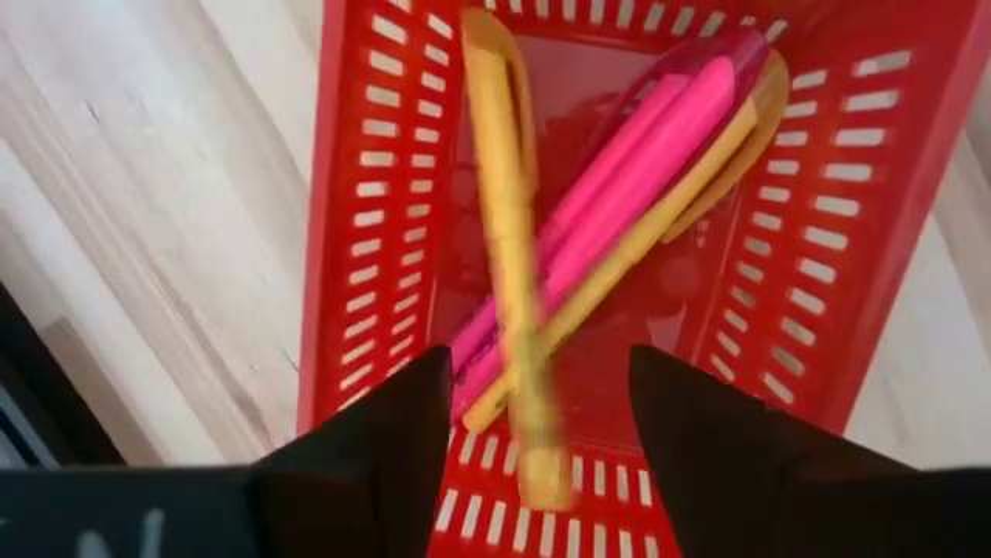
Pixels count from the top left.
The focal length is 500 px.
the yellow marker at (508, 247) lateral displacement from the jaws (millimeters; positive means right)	-8
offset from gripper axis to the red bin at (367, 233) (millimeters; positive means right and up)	[-41, 26]
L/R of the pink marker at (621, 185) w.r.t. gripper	right
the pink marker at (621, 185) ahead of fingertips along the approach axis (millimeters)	35
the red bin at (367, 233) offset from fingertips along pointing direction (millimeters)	19
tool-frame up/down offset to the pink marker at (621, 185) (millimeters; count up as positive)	35
